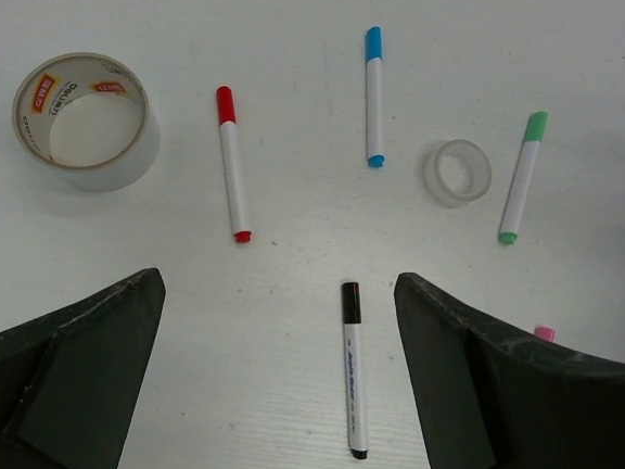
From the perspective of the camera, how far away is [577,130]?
0.39m

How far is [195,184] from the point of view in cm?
31.8

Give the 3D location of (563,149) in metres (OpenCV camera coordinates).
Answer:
(0.220, -0.075, 0.381)

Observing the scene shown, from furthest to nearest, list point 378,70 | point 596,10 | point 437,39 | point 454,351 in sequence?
point 596,10 > point 437,39 > point 378,70 > point 454,351

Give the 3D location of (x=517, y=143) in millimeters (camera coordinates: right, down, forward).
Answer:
(176, -78, 374)

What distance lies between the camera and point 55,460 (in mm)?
83

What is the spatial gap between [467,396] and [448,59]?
1.164ft

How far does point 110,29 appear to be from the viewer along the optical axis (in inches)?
12.93

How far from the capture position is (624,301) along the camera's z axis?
36.3 cm

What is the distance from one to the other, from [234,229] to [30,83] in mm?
164

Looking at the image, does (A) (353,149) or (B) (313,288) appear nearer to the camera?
(B) (313,288)

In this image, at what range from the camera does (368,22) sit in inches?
14.60

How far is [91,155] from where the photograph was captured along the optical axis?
308mm

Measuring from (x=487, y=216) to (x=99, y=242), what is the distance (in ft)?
0.99

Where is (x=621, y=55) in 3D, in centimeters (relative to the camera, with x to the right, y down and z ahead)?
(29.2, -16.9, 41.3)

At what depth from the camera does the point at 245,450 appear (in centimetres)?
29.0

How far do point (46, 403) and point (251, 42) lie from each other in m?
0.33

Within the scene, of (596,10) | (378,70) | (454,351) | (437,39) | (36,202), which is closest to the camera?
(454,351)

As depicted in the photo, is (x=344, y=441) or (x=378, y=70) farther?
(x=378, y=70)

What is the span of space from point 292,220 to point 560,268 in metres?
0.23

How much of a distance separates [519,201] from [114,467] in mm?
341

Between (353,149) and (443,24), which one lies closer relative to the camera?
(353,149)

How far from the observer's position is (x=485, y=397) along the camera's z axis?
8.2 cm
